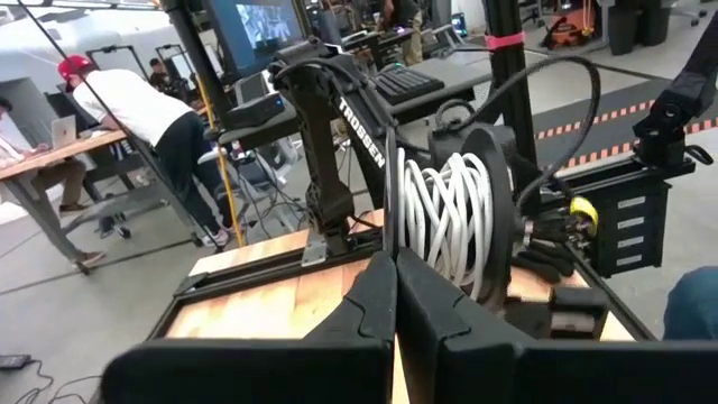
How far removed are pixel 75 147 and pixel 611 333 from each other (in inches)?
122.87

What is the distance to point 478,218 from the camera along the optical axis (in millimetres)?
133

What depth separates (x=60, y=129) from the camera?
277.8 centimetres

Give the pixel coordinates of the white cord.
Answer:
(449, 213)

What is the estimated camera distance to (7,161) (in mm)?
2627

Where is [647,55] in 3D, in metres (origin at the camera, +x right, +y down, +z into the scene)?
(2.488, -1.306, 3.124)

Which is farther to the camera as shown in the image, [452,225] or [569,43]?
[569,43]

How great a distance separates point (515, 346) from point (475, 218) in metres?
0.096

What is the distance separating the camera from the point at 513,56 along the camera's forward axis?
1.767ft

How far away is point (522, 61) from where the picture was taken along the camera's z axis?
0.546 metres

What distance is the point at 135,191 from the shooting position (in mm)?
3120

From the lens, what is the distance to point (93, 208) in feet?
9.992

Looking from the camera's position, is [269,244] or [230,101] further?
[230,101]

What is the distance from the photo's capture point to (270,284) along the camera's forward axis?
731 mm

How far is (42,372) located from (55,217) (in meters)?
1.336

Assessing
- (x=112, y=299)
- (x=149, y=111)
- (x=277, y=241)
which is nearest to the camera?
(x=277, y=241)

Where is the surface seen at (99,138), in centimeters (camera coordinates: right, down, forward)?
(-181.0, -46.2, 247.5)

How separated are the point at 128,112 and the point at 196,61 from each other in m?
1.554
